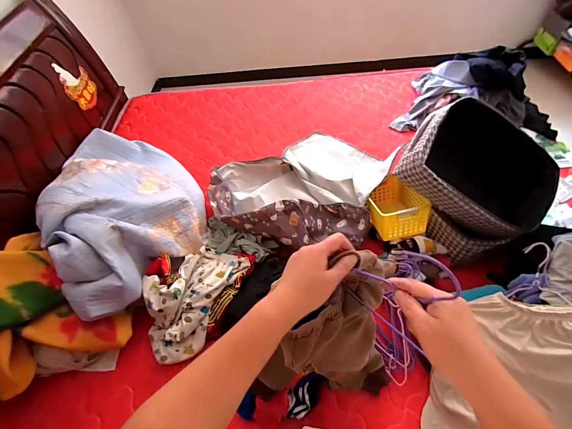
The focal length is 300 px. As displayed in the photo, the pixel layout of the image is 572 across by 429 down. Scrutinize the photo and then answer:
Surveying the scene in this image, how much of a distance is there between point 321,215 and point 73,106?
1204mm

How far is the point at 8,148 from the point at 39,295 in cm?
54.9

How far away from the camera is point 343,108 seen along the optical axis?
1576 millimetres

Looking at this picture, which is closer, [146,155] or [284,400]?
[284,400]

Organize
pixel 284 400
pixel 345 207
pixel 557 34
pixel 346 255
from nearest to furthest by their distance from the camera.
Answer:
pixel 346 255, pixel 284 400, pixel 345 207, pixel 557 34

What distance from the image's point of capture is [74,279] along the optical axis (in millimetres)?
876

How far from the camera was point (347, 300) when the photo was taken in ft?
1.621

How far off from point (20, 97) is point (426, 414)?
5.652ft

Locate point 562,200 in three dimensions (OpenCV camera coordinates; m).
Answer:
(1.057, -0.055, 1.153)

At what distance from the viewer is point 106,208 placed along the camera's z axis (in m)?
0.981

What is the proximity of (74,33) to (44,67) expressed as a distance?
0.917 ft

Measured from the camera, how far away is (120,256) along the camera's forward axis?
92.8 centimetres

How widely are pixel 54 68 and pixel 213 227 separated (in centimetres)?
95.2

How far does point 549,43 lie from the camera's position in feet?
6.432

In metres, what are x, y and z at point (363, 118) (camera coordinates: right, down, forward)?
(0.397, -0.490, 1.535)

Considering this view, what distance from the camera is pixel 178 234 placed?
44.43 inches

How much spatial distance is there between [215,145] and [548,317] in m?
1.383

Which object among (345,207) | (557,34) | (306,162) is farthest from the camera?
(557,34)

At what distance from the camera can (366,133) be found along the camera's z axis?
1471mm

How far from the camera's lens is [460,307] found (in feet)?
0.971

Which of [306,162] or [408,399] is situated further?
[306,162]

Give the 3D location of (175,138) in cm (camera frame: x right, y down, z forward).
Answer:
(-56.6, -39.0, 155.0)

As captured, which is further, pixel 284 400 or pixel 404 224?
pixel 404 224
